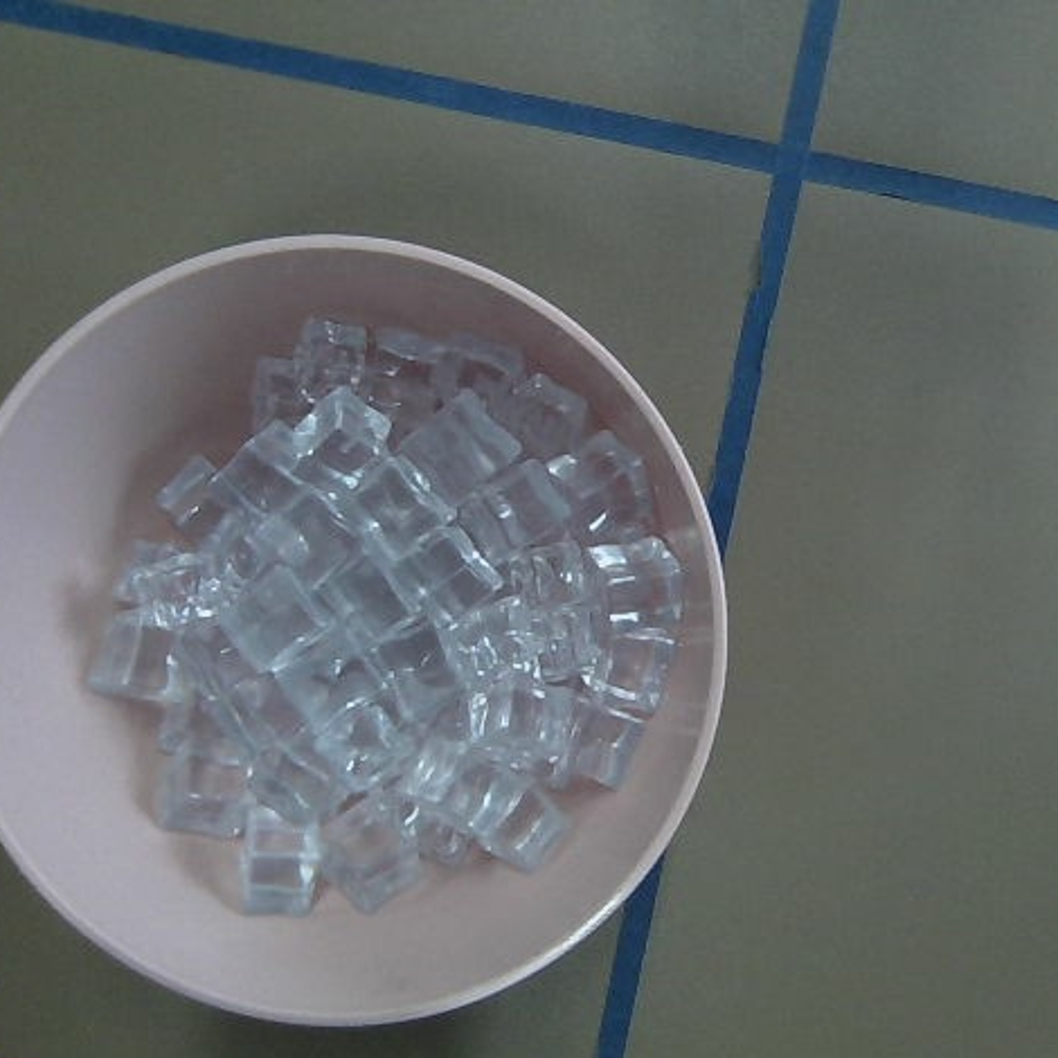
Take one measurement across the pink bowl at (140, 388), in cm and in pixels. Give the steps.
Physical size ≈ 20.1 cm
Edge pixels: (330, 237), (330, 1023)
Size in pixels = 1023 - 237 = 786 px
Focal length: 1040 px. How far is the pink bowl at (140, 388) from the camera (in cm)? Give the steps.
Distance from the camera = focal length · physical size / size in pixels = 1040 · 20.1 / 786 = 26.6 cm
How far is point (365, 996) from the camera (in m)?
0.277
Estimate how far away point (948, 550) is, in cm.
35.8
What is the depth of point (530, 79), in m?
0.353
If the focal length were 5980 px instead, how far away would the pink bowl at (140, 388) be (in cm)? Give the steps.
Distance from the camera = focal length · physical size / size in pixels = 5980 · 20.1 / 786 = 152.9 cm
